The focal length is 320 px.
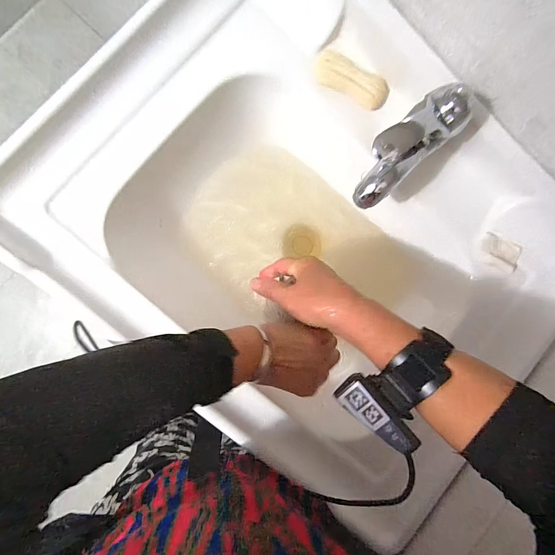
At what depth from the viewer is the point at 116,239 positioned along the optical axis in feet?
1.202

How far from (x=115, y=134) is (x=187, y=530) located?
14.97 inches

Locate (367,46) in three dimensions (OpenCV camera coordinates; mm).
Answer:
(107, -276, 387)

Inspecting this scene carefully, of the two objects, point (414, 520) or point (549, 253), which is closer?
point (414, 520)

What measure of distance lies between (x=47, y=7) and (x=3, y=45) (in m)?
0.188

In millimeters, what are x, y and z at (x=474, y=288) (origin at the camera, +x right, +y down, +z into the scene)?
(260, 14, 427)

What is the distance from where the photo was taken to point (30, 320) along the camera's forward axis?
1051 millimetres

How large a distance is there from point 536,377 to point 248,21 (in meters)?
0.558

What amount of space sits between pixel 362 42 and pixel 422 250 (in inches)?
10.79

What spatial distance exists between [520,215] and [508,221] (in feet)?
0.046

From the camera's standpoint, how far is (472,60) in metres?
0.340

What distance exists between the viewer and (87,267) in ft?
1.152

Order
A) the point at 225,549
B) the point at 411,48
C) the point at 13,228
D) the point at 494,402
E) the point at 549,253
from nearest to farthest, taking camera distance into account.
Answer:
the point at 225,549, the point at 494,402, the point at 13,228, the point at 411,48, the point at 549,253

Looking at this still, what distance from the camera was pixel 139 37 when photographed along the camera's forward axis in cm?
33.5

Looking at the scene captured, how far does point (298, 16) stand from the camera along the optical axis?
15.10 inches

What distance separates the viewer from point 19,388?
0.183 meters

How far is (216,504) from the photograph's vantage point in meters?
0.247

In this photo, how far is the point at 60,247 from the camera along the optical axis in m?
0.345

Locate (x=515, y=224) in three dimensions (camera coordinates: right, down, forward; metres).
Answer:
(0.310, -0.069, 0.420)

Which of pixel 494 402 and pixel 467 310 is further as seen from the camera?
pixel 467 310

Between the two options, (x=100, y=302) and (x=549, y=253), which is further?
(x=549, y=253)

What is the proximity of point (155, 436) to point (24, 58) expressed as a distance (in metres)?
1.306

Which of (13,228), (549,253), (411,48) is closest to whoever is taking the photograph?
(13,228)
